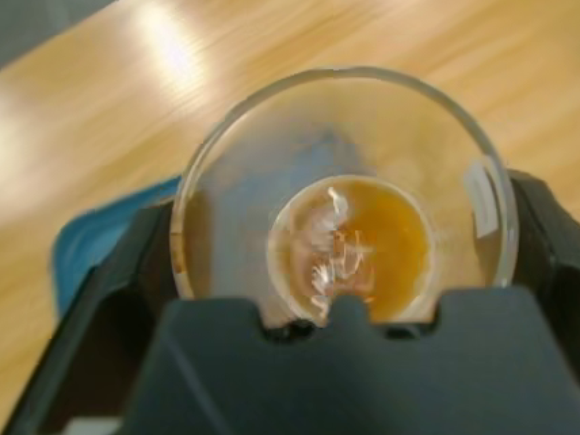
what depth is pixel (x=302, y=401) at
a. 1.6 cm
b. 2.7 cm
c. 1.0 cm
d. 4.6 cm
d
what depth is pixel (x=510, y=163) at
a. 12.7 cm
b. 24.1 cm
b
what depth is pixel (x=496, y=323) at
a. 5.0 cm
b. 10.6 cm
a
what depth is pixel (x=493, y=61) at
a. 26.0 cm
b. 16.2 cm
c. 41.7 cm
a
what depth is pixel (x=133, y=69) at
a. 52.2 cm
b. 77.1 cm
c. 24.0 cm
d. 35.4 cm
d
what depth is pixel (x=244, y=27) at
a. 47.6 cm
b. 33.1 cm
b
